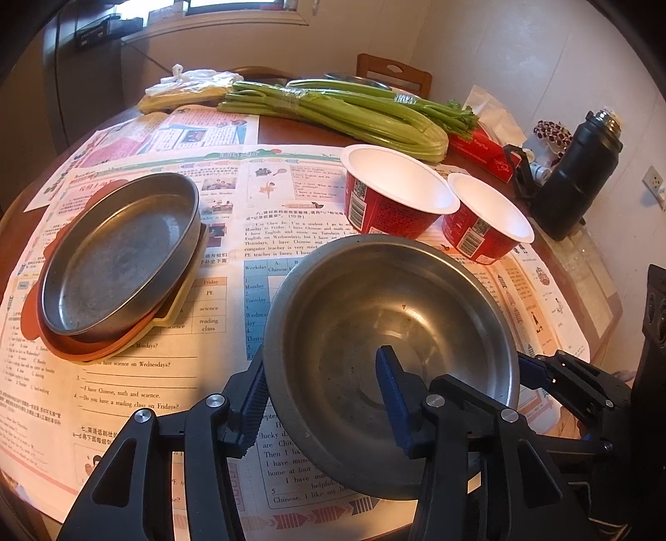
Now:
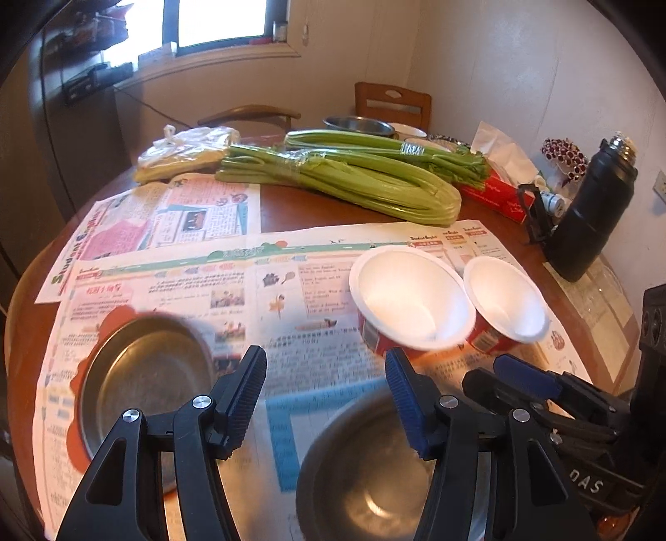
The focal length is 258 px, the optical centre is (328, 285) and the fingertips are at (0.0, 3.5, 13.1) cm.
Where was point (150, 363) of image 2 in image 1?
[132, 222]
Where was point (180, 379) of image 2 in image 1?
[160, 229]
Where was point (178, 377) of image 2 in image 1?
[158, 228]
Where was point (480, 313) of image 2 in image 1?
[464, 203]
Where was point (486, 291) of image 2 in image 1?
[471, 194]
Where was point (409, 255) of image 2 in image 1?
[396, 156]
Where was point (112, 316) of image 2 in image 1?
[103, 189]
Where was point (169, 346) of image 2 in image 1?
[155, 206]
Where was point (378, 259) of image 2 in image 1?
[368, 151]
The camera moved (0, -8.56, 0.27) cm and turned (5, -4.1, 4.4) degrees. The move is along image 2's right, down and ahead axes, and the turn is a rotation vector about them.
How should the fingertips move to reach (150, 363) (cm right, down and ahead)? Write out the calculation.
Same point in image 1: (132, 222)
Lens distortion: too large to triangulate
Depth ≈ 16.4 cm
Right of the camera ≈ -14.3 cm
Down from the camera ≈ 6.3 cm
Offset = (right, down, depth) − fingertips = (-14.3, 6.3, 16.4) − (0.0, 3.5, 13.1) = (-14.3, 2.8, 3.3) cm
Between the fingers? no
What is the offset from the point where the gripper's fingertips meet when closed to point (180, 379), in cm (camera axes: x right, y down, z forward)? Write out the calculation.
Same point in image 1: (160, 229)
Lens distortion: too large to triangulate
Depth ≈ 15.6 cm
Right of the camera ≈ -10.8 cm
Down from the camera ≈ 6.9 cm
Offset = (right, down, depth) − fingertips = (-10.8, 6.9, 15.6) − (0.0, 3.5, 13.1) = (-10.8, 3.4, 2.5) cm
Between the fingers? no
